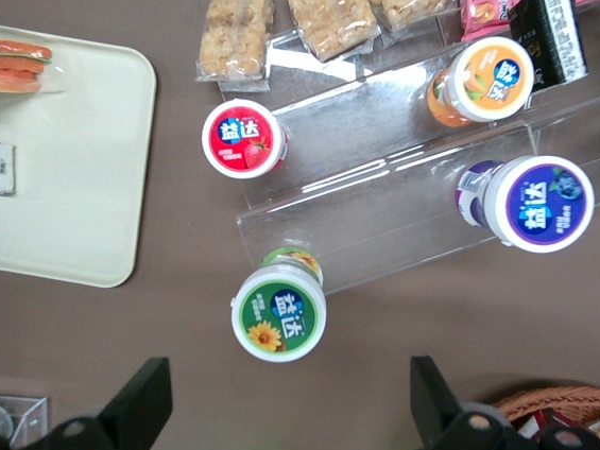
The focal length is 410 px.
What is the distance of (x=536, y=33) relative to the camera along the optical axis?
11.75 inches

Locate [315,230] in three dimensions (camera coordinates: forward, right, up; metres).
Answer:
(0.317, 0.013, -0.004)

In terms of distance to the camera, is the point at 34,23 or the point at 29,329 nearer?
the point at 34,23

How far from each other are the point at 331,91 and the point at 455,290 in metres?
0.261

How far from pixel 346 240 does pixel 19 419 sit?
463 millimetres

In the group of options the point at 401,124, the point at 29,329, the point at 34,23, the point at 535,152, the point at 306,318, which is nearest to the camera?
the point at 306,318

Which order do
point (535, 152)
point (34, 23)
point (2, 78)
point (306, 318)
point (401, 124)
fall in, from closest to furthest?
point (306, 318) → point (535, 152) → point (401, 124) → point (2, 78) → point (34, 23)

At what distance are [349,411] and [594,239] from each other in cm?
34.5

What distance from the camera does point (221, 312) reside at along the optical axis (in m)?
0.483

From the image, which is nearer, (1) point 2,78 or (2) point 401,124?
(2) point 401,124

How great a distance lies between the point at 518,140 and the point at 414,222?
0.097 metres

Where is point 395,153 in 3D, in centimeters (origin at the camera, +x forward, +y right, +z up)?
(37.8, 9.0, 6.7)

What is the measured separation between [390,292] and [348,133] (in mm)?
191

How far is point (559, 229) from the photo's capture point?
21.9cm

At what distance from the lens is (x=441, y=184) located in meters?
0.303

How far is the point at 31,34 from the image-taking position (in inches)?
17.69

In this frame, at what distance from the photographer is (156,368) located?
13.2cm

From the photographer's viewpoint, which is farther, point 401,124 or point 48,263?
point 48,263

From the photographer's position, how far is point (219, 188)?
1.529 ft

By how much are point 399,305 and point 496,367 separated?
13.8cm

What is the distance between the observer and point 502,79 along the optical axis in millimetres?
269

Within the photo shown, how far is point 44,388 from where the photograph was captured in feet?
1.661

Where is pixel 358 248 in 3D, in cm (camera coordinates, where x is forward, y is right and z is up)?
(31.7, 4.6, -1.9)
